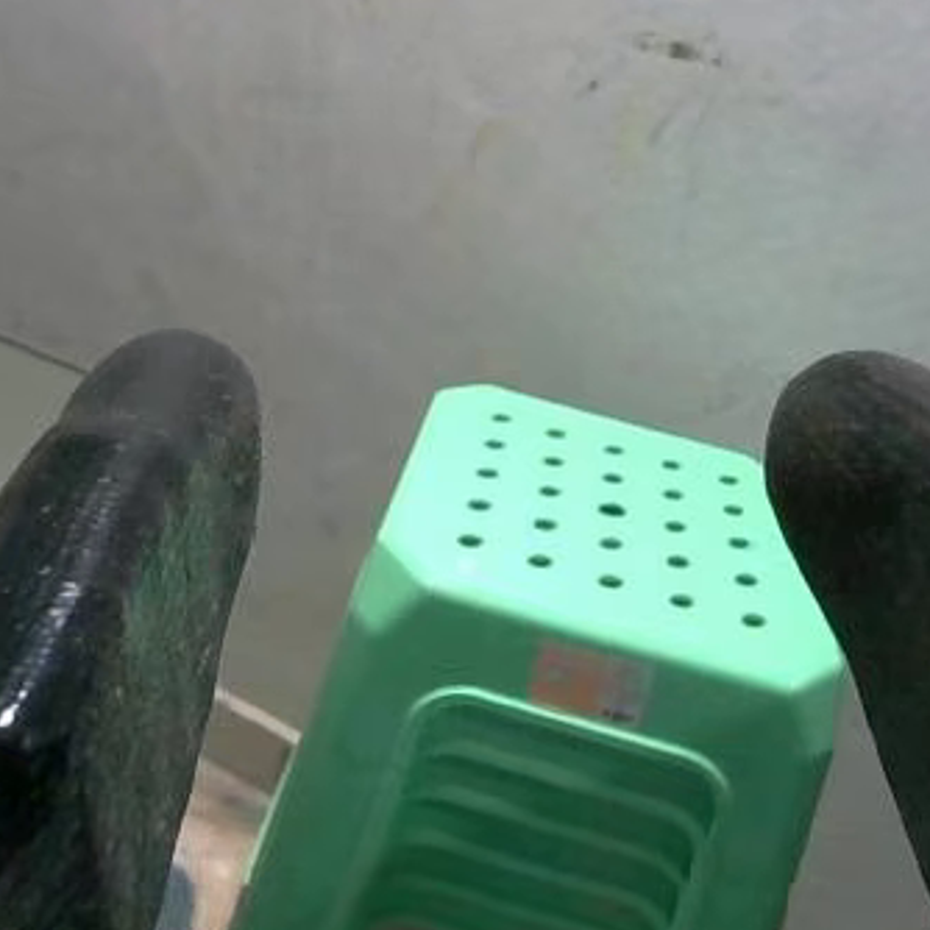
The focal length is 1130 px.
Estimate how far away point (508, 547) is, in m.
0.636
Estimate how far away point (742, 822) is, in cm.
59.8
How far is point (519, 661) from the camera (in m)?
0.594
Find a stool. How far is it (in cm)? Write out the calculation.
Location: (611, 725)
Edge pixels: (328, 667), (815, 807)
Apparent span = √((815 - 328)² + (807 - 667)²) = 507 px
Real span ≈ 26.8 cm
Depth = focal length · real span / apparent span = 1130 · 26.8 / 507 = 59.7 cm
